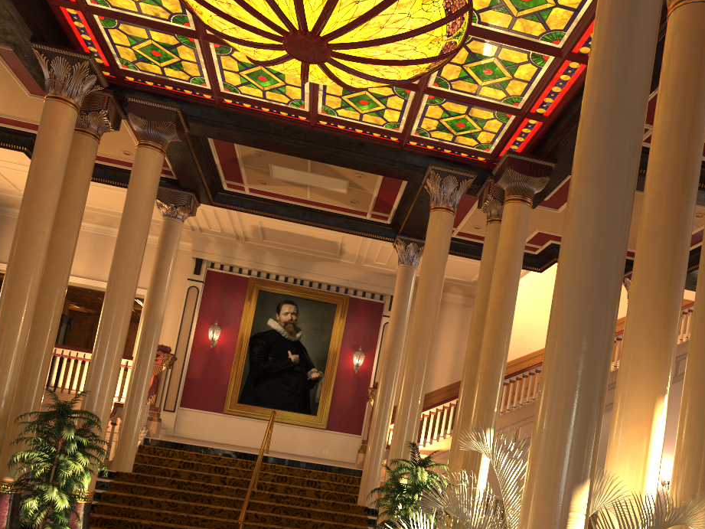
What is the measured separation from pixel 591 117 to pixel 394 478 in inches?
204

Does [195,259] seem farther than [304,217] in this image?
Yes

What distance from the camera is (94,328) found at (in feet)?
72.6

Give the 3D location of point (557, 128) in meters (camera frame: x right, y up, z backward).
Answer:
(2.47, 1.63, -8.33)

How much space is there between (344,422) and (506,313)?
914 centimetres

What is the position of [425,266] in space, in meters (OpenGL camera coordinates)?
(1.00, -0.03, -9.20)

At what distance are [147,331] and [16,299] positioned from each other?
405 centimetres

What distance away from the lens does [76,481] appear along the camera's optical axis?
24.3ft

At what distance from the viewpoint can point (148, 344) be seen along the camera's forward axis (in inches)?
464

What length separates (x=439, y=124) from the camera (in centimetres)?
895

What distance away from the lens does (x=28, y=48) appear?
8.67 meters

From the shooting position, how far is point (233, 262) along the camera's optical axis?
16.9m

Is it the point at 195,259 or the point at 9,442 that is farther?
the point at 195,259

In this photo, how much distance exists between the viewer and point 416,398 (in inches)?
342

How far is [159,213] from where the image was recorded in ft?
50.7

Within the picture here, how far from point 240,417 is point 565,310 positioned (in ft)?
45.8

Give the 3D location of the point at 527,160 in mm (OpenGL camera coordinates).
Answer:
(2174, 1292, -8588)

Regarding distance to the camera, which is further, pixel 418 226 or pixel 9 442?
pixel 418 226

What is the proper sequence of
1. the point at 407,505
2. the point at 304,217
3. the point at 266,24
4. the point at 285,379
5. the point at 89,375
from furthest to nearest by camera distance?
the point at 285,379 → the point at 304,217 → the point at 89,375 → the point at 407,505 → the point at 266,24

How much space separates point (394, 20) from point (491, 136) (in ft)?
9.64

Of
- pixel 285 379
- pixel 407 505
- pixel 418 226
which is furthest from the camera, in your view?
pixel 285 379

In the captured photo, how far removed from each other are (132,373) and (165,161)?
3.63 meters

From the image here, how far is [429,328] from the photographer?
353 inches
